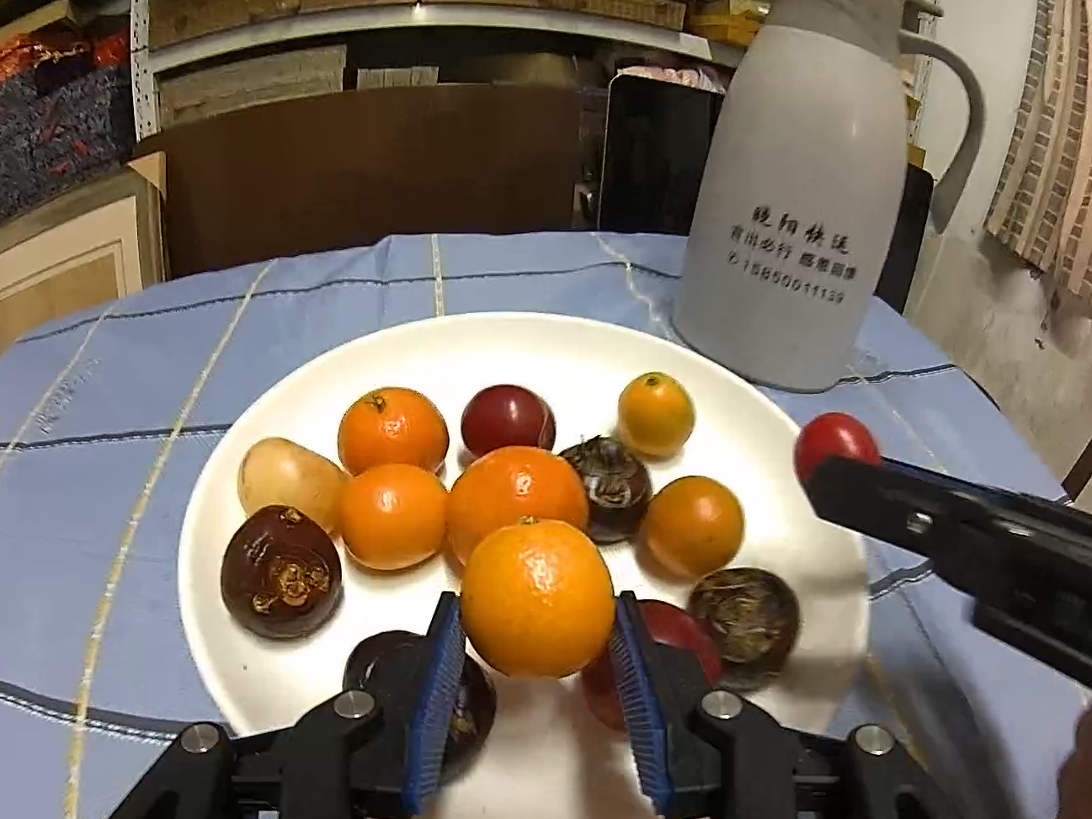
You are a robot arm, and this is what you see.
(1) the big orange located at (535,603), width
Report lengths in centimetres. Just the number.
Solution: 3.3
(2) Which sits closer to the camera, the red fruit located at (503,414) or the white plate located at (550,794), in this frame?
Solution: white plate
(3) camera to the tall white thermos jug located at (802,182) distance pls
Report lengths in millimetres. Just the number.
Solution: 229
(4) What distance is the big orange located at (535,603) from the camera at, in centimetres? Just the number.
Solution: 10.1
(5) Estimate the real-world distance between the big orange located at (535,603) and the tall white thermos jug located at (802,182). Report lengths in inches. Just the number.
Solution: 10.9
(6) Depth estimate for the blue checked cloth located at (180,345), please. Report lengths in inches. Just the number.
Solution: 11.8
